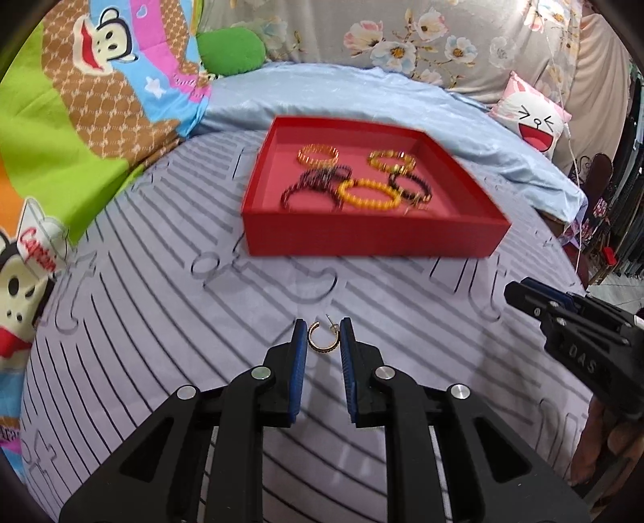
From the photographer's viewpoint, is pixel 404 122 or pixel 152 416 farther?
pixel 404 122

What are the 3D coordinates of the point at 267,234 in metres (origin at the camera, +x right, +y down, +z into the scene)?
(-0.041, -0.020, 0.180)

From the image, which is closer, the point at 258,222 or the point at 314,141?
the point at 258,222

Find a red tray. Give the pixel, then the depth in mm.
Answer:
[362,237], 189 mm

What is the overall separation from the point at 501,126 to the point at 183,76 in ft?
3.926

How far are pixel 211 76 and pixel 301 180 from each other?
850 mm

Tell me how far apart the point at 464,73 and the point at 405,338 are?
1359 millimetres

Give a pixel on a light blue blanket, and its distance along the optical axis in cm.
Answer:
(362, 93), 56.6 cm

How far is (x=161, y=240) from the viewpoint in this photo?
8.06 inches

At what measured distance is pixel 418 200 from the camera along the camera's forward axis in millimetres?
273

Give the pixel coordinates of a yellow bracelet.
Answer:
(368, 194)

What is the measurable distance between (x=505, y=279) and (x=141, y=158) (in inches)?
20.17

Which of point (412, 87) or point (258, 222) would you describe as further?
point (412, 87)

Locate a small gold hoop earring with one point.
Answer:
(321, 339)

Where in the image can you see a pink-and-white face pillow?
(535, 117)

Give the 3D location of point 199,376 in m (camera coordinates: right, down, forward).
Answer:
(-0.079, 0.075, 0.134)

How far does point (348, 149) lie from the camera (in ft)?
1.154

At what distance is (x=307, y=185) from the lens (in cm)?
26.8

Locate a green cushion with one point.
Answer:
[232, 50]

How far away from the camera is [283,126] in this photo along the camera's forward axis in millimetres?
328

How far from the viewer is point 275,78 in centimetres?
64.5

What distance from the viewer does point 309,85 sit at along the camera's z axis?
1.895ft

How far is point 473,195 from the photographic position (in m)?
0.241
